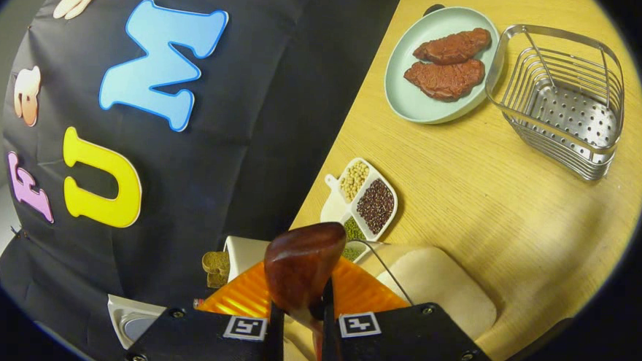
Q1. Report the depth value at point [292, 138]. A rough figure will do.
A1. 56 centimeters.

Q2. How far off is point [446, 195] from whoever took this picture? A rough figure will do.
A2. 23 centimeters.

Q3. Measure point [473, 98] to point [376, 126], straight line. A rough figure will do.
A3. 21 centimeters.

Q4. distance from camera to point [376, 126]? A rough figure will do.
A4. 39 centimeters.

